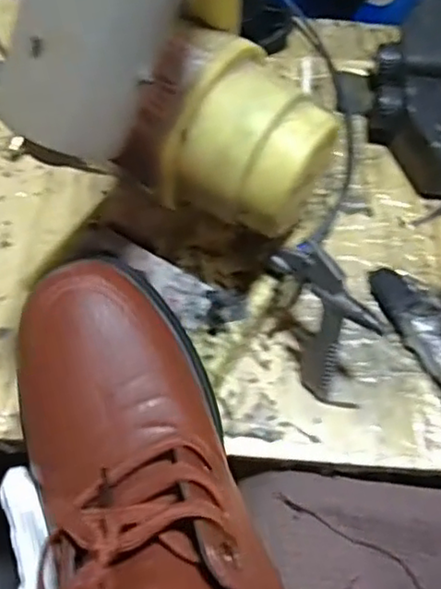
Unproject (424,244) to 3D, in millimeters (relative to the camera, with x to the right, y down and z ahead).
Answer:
(189, -47, 592)

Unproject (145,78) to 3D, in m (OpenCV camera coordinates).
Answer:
(-0.033, -0.095, 0.278)

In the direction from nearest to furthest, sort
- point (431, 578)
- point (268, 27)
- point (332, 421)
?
point (431, 578)
point (332, 421)
point (268, 27)

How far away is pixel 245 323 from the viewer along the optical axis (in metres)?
0.490

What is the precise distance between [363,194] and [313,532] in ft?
1.010

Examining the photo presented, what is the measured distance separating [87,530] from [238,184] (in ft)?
0.728

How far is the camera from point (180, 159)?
399 mm

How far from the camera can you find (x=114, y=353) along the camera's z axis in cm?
34.1

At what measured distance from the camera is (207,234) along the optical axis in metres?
0.524

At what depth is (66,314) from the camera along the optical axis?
13.57 inches

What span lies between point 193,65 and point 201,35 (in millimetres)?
28

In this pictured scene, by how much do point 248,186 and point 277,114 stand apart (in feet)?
0.154

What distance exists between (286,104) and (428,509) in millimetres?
308

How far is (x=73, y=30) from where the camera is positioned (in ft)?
0.846

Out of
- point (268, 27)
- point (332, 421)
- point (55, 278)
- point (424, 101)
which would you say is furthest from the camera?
point (268, 27)

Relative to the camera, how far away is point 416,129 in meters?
0.584

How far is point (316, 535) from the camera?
479mm

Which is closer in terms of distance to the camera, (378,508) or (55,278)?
(55,278)

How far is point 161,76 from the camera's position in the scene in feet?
1.248

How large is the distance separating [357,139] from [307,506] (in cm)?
35.7

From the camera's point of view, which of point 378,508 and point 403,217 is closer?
point 378,508

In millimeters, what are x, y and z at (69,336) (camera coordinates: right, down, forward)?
(-79, 22, 343)
